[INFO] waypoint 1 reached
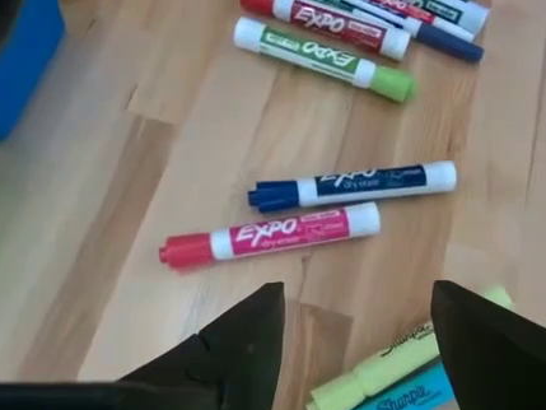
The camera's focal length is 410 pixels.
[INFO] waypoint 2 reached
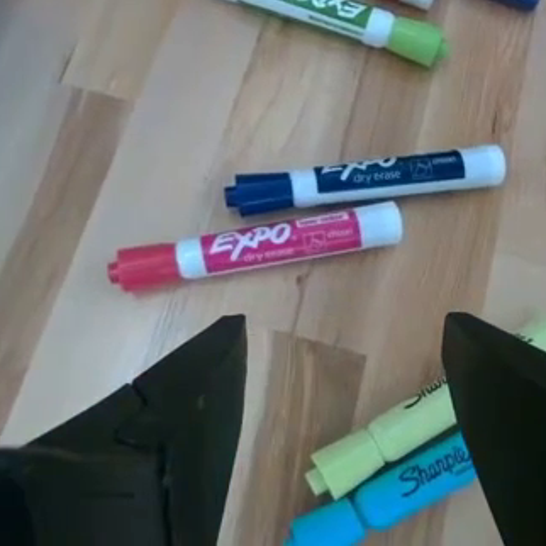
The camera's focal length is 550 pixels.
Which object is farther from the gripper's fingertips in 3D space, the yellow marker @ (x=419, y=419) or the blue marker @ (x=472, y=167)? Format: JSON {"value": "blue marker"}
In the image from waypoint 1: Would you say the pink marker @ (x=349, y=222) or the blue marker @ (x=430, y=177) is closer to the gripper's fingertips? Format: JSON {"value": "pink marker"}
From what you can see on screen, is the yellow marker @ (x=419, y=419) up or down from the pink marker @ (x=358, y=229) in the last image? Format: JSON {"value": "down"}
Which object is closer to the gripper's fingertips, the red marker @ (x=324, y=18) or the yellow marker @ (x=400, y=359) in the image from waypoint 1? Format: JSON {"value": "yellow marker"}
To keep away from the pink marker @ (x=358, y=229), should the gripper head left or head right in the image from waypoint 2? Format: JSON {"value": "left"}
